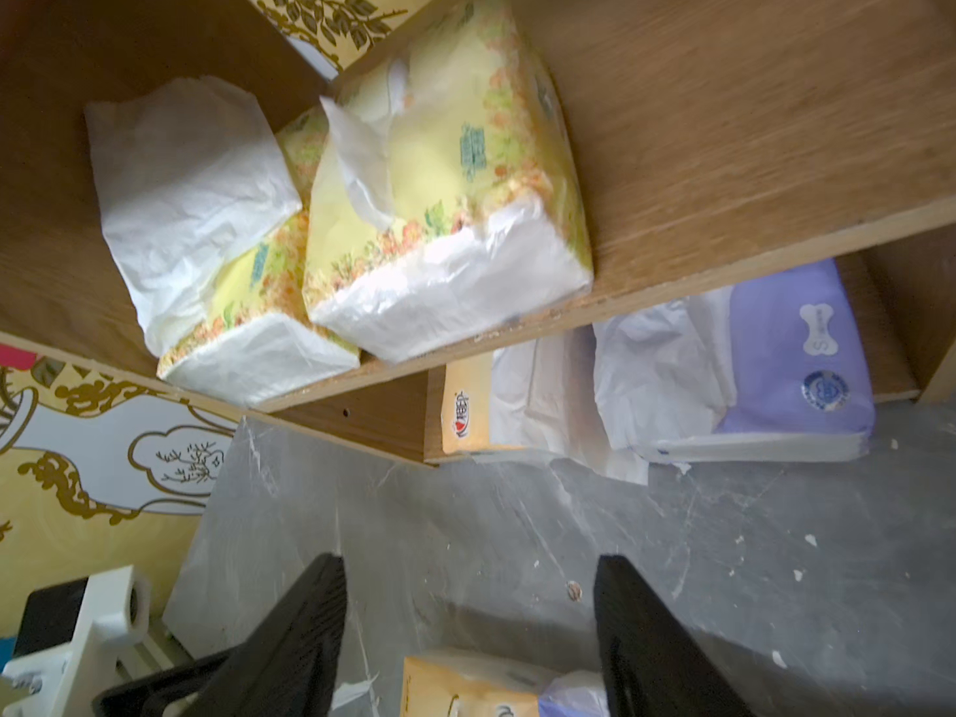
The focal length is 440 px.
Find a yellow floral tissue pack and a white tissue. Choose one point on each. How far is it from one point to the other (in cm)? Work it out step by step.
Yellow floral tissue pack: at (446, 208), depth ≈ 12.9 cm
White tissue: at (189, 167), depth ≈ 20.0 cm
Offset across the image ≈ 12.5 cm
Depth offset = 20.0 − 12.9 = 7.1 cm
Straight-line distance = √(offset across the image² + depth offset²) = √(12.5² + 7.1²) = 14.4 cm
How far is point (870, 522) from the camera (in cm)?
21.3
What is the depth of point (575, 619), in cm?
26.6
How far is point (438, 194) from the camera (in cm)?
13.1
